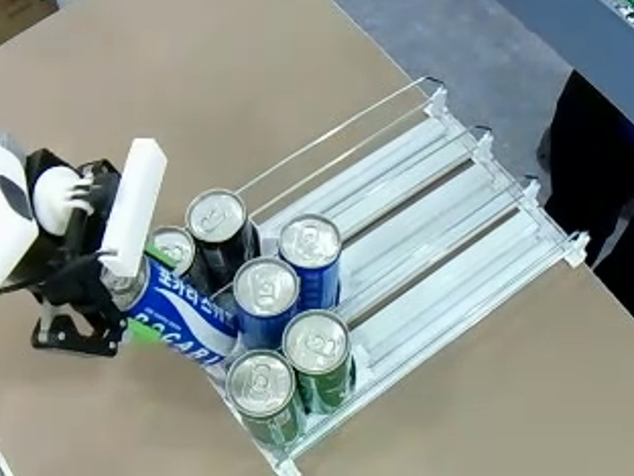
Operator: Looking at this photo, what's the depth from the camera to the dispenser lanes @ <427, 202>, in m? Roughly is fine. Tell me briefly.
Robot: Somewhere near 0.8 m.
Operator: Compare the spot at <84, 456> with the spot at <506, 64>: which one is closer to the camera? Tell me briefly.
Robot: Going with the spot at <84, 456>.
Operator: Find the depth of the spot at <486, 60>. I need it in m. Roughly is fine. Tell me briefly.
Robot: It's about 2.0 m away.
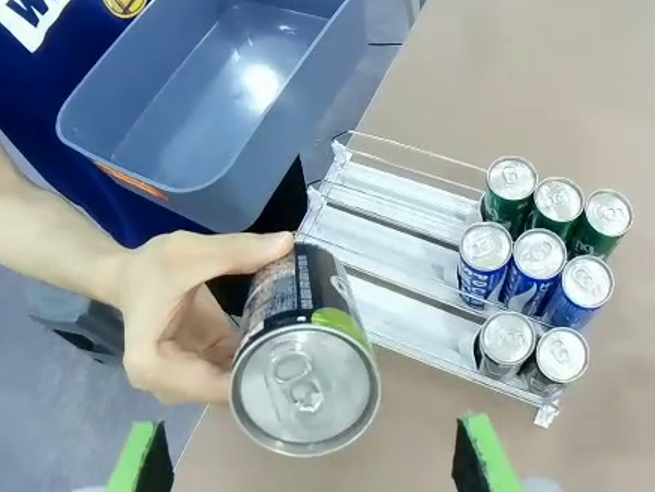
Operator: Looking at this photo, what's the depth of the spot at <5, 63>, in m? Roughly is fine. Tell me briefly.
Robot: Somewhere near 0.4 m.
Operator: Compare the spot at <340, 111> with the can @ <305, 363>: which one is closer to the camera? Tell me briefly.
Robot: Going with the can @ <305, 363>.
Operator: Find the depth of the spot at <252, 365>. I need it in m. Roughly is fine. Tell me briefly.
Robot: It's about 0.2 m away.
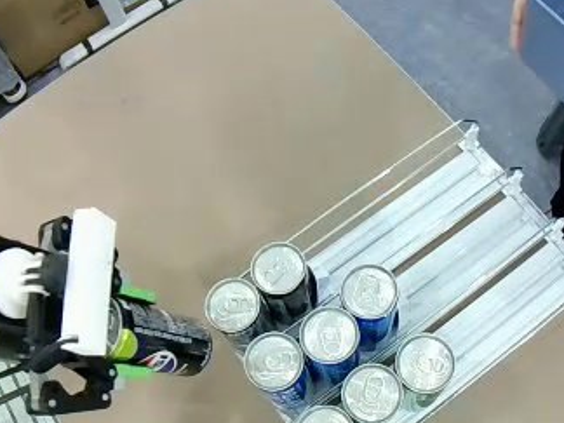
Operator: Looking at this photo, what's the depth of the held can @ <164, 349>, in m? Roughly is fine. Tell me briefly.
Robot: Somewhere near 0.5 m.
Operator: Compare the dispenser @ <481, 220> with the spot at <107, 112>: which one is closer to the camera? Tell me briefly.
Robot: Going with the dispenser @ <481, 220>.
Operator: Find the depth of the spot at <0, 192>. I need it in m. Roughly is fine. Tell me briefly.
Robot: It's about 0.8 m away.
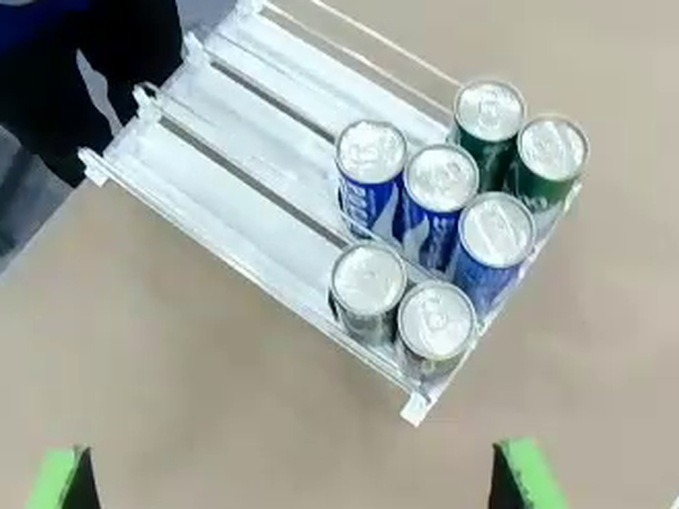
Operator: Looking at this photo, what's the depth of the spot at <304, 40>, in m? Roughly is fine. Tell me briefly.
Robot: Somewhere near 0.7 m.
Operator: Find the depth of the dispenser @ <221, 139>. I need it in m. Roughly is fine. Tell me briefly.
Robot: It's about 0.7 m away.
